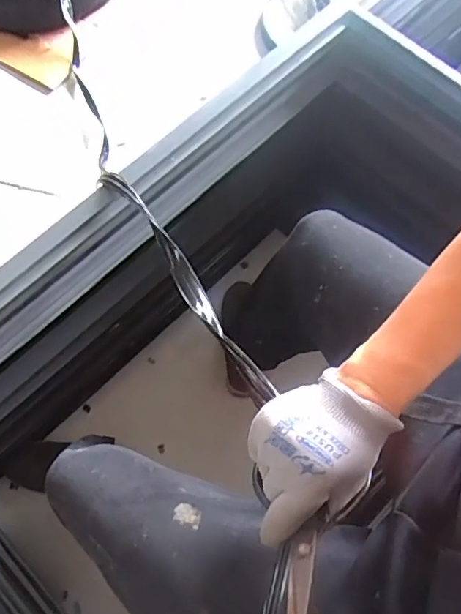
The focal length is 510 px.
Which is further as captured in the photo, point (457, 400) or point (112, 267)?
point (112, 267)

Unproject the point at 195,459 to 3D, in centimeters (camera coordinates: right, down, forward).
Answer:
(-7.5, 32.9, 105.7)

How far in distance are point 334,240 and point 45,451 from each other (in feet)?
2.309

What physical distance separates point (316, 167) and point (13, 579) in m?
0.874

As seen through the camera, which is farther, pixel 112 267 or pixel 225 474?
pixel 225 474

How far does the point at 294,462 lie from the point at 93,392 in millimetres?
793

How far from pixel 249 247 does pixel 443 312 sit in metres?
0.874

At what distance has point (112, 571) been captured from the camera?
445 mm

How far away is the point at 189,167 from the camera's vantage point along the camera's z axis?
0.686m

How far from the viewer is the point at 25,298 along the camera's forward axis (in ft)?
1.951

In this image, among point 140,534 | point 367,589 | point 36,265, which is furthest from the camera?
point 36,265

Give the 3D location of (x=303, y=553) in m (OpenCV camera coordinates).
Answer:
(0.050, 0.170, 0.338)

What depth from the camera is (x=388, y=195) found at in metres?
1.023

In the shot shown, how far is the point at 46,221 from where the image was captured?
118.6 cm

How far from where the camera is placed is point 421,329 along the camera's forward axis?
1.223ft

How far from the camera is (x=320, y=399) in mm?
379

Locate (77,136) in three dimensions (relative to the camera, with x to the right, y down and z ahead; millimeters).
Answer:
(-387, -424, 1297)

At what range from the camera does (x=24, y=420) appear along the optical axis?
34.36 inches

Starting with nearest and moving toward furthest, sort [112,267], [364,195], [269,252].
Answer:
[112,267] < [364,195] < [269,252]

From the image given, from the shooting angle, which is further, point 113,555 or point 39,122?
point 39,122

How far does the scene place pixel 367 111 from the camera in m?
0.847

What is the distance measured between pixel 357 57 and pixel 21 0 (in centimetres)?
108.3

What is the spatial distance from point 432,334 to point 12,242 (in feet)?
3.310
